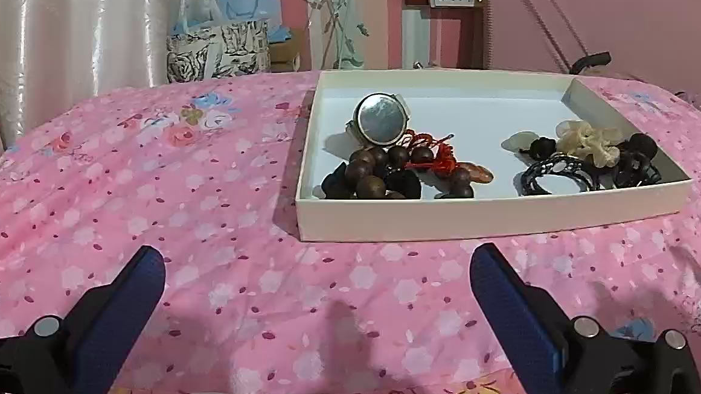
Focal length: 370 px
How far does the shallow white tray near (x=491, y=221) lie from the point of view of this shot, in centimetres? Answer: Roughly 21.5 centimetres from the viewpoint.
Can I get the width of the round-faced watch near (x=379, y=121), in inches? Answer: It's about 1.9 inches across.
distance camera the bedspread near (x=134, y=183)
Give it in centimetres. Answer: 28.6 centimetres, roughly.
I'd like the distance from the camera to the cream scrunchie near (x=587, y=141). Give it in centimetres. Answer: Its depth is about 25.0 centimetres.
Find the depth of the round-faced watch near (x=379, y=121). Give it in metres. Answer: Depth: 0.292 metres.
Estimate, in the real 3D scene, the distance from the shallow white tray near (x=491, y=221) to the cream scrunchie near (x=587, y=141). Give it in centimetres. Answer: About 13.1 centimetres apart.
